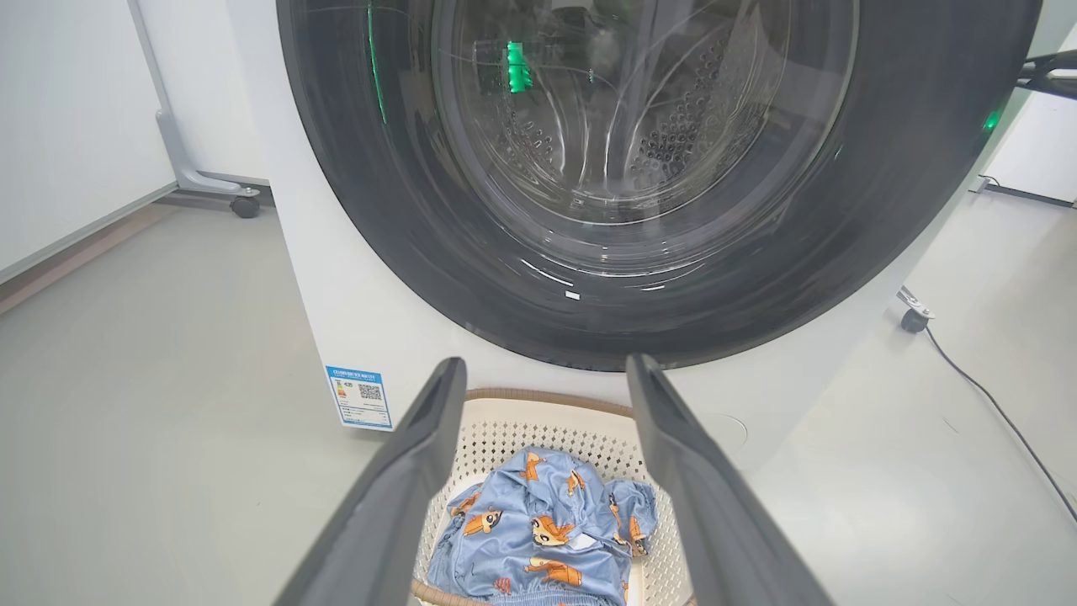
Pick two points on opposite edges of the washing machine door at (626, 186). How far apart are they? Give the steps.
Actual span ≈ 46.9 cm
Edge pixels: (331, 186), (959, 186)
Span in pixels = 959 - 331 = 628 px
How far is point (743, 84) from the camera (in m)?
0.32
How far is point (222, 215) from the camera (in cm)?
104.2
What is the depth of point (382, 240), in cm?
35.3
